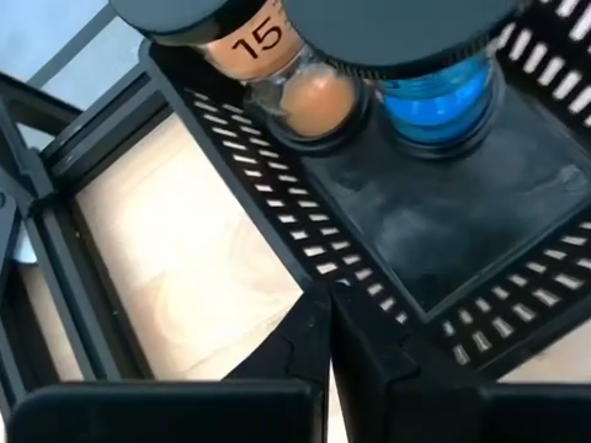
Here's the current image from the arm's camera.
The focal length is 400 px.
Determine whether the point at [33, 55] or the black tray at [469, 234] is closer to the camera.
black tray at [469, 234]
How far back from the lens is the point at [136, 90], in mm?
191
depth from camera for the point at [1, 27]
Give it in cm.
157.8
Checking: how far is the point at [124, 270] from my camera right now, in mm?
200
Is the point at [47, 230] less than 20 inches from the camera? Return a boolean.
True
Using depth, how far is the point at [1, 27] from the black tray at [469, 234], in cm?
205.6
